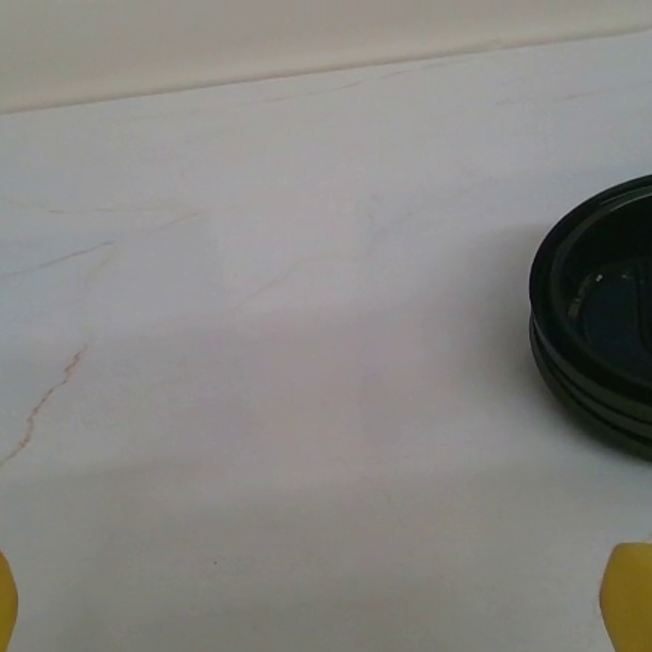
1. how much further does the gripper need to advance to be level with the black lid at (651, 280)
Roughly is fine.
About 0.11 metres along the axis.
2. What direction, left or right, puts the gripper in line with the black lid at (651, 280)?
Should be right.
